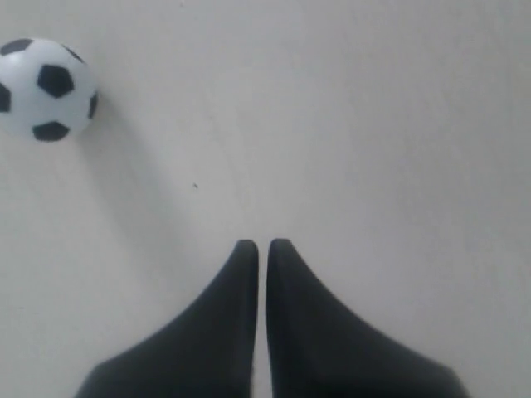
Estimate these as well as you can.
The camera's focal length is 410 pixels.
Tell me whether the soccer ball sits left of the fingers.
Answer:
yes
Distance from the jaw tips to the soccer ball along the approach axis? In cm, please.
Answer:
2.7
